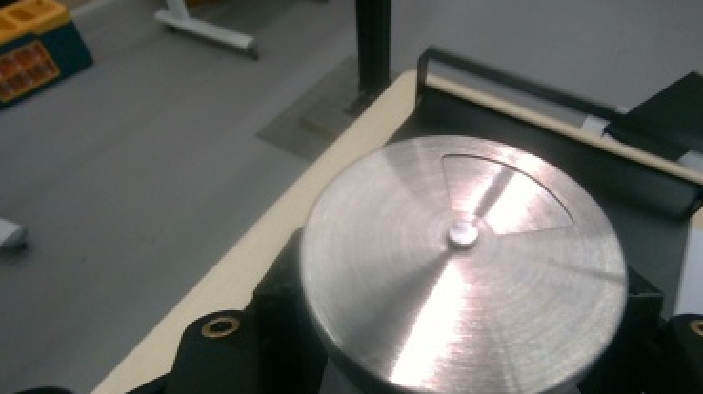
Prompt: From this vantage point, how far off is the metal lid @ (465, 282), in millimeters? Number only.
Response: 70

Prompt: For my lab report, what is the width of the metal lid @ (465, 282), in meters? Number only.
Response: 0.057

